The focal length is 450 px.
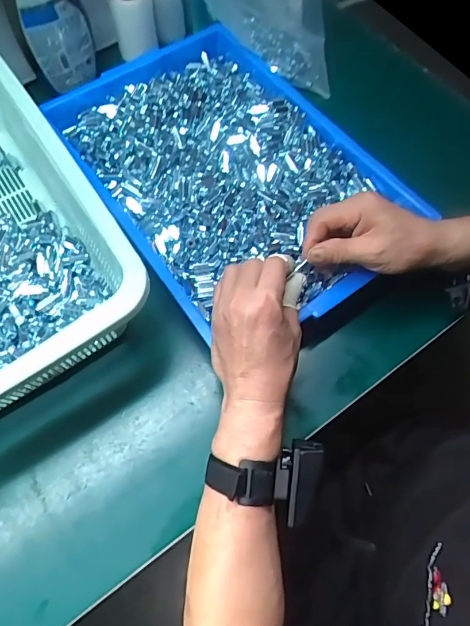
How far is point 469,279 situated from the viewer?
1.507 feet

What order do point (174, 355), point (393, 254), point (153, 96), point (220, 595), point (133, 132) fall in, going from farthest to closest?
1. point (153, 96)
2. point (133, 132)
3. point (174, 355)
4. point (393, 254)
5. point (220, 595)

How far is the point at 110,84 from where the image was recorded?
0.586 meters

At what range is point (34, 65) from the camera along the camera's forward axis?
1.943ft

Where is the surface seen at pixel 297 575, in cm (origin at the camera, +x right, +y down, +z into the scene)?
(6.5, 27.4, 47.2)

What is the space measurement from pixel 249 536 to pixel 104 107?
20.82 inches

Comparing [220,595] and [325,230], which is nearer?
[220,595]

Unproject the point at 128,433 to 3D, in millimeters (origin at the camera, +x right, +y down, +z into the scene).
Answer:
(-107, 121, 454)

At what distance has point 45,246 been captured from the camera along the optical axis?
1.624 ft

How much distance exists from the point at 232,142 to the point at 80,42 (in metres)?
0.260

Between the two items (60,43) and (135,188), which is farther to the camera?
(60,43)

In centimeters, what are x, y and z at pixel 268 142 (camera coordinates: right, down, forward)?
(4.1, -20.9, 55.3)

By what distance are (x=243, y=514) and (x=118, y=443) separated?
0.156 meters

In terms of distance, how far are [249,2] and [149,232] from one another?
14.33 inches

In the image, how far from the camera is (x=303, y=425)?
44.4 cm

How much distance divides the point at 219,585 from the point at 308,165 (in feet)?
1.494

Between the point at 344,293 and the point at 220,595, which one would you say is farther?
the point at 344,293

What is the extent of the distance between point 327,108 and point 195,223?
301mm

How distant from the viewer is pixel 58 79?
0.612 metres

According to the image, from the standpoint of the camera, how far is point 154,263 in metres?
0.477

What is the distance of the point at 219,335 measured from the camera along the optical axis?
399 mm

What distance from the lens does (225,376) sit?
1.303 feet

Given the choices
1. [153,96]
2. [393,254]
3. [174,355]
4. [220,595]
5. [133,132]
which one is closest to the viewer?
[220,595]
